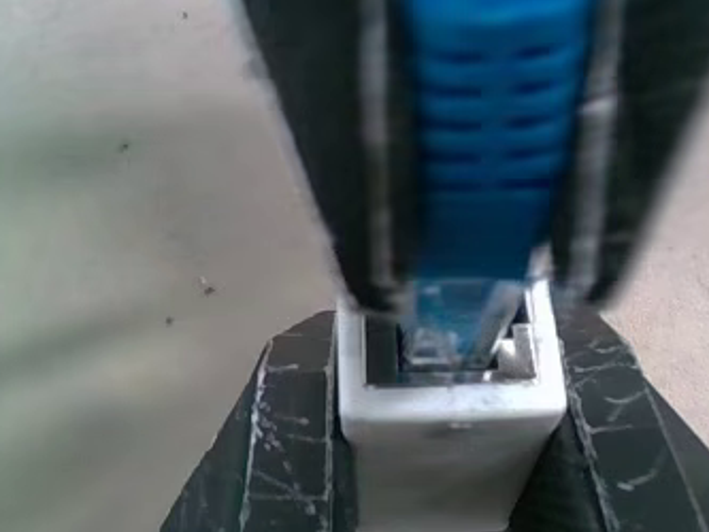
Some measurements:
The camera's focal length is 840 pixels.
### please estimate depth for the surface at (58, 43)
(in inches)
About 5.8 in

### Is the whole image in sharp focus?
No, the blue and dark parts near the top are noticeably blurred.

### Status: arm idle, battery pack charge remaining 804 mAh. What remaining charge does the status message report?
804 mAh

### What's the spatial distance between the surface at (341, 443) and the white coupler at (446, 447), in inches?
About 0.4 in

### How much farther from the camera is the surface at (196, 296) than the surface at (328, 426), in inches?
About 1.6 in

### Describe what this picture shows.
A close-up view shows a blurry blue ribbed part between dark uprights, above a white rectangular piece with an open top, with scuffed black gripper fingers on either side and a pale speckled surface behind.

